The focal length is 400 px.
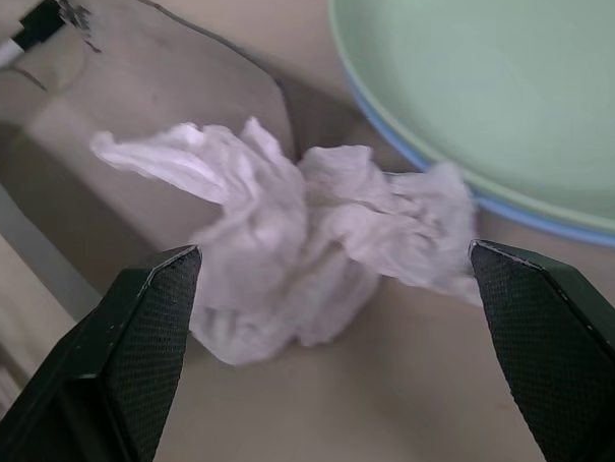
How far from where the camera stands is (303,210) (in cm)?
13.5

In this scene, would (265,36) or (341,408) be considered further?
(265,36)

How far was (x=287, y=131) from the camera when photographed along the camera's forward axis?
0.166 metres

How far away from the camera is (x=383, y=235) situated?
0.129 meters

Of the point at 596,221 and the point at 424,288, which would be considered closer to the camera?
the point at 596,221

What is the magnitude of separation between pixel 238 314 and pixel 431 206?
6.9cm

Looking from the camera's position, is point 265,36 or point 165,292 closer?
point 165,292

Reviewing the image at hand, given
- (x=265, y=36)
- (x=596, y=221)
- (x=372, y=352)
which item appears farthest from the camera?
(x=265, y=36)

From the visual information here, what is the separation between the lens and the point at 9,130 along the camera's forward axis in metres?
0.209

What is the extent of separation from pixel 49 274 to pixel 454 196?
0.162 meters

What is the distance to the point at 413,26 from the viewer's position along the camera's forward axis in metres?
0.165

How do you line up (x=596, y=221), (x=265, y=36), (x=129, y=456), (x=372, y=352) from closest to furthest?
(x=129, y=456) → (x=596, y=221) → (x=372, y=352) → (x=265, y=36)

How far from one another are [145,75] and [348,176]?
5.29 inches

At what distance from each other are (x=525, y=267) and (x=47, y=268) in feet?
0.581

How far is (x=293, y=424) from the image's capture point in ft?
0.398

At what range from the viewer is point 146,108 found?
196 mm

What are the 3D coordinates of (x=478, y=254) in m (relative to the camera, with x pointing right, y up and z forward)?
(0.041, -0.006, 0.098)

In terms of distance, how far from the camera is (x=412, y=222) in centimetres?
12.6

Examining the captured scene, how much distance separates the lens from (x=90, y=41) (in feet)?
0.742

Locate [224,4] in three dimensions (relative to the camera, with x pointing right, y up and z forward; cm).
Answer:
(-4.5, 12.1, 21.3)

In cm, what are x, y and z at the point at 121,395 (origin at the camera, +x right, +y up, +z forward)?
(-2.8, -2.5, 5.9)

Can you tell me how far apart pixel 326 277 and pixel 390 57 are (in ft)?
0.302

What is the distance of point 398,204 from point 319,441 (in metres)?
0.076
